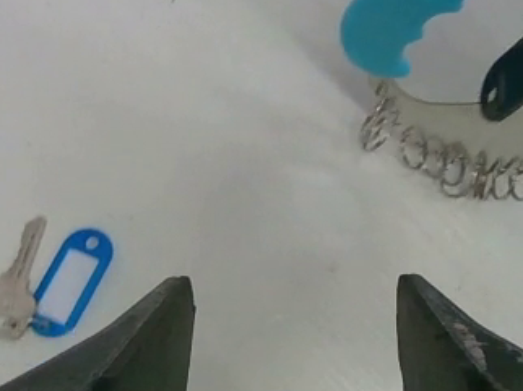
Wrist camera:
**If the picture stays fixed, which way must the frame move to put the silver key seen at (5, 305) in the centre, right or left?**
left

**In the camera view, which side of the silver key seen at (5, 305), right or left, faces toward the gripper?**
right

